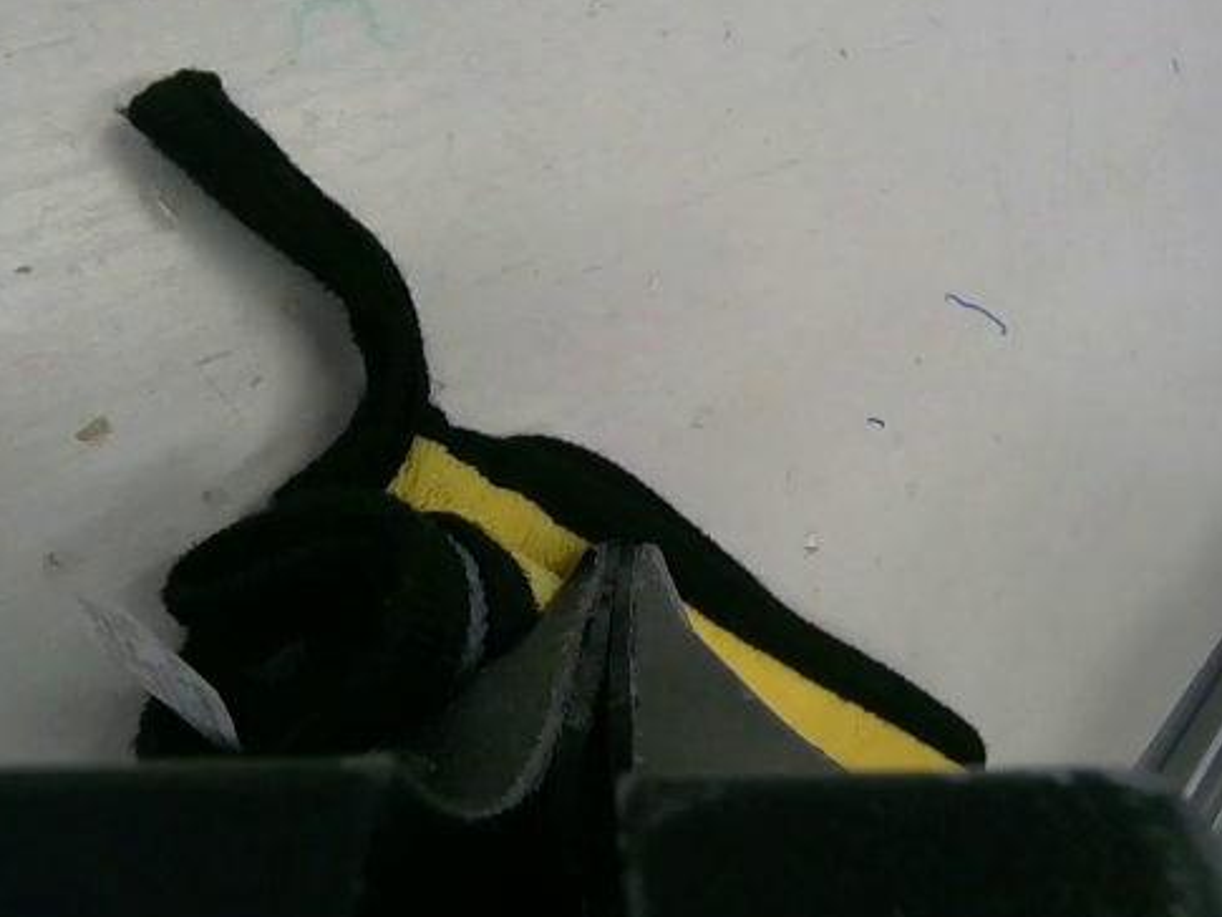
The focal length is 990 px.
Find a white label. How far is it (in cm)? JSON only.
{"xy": [127, 641], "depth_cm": 11.4}
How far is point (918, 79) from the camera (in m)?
0.217
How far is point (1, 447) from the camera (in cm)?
11.0
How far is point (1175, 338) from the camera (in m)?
0.286
